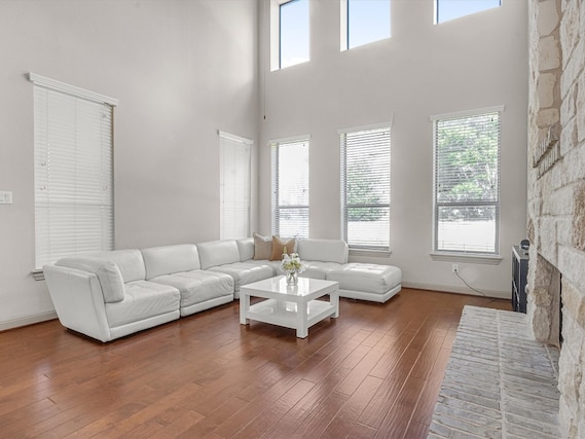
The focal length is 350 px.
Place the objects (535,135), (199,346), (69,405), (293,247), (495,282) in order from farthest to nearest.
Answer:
(293,247) > (495,282) > (199,346) > (535,135) > (69,405)

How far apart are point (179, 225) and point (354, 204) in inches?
111

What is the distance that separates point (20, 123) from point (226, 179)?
3.04 meters

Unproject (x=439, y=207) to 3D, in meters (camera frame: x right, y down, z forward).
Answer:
(2.15, -0.18, 5.09)

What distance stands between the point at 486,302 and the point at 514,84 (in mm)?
2860

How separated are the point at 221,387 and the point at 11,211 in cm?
283

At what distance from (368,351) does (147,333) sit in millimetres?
2089

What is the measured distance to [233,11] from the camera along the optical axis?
6072 mm

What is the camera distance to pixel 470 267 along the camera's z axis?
4.87 m

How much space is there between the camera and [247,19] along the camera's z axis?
6.41 meters

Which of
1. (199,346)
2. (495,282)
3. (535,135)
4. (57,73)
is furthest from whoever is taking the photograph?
(495,282)

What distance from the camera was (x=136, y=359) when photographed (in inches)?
108

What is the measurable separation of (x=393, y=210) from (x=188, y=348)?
3.68 metres

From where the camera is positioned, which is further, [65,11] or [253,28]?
[253,28]

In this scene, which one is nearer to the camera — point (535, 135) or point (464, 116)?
point (535, 135)

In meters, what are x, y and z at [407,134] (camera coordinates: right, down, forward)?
(1.75, -1.30, 5.27)

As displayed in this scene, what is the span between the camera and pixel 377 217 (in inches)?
220

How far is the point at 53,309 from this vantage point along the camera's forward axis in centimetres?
376

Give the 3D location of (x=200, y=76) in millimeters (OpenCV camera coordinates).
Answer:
(-1458, -2273, 5472)

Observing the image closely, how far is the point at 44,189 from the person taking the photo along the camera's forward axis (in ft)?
12.0

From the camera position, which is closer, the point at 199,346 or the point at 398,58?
the point at 199,346

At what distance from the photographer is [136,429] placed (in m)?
1.84

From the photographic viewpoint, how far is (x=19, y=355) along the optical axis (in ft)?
9.20
